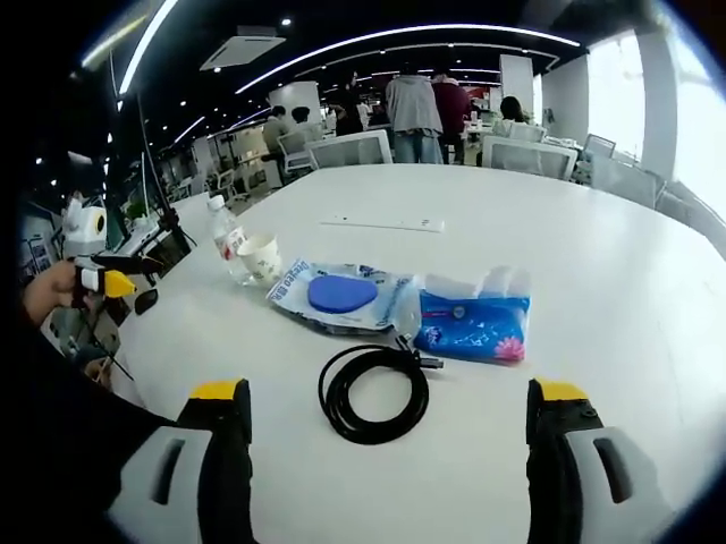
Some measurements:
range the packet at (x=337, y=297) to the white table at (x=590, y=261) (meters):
0.496
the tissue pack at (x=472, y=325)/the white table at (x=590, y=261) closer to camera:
tissue pack
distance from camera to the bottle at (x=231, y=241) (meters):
0.364
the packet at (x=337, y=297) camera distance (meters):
0.345
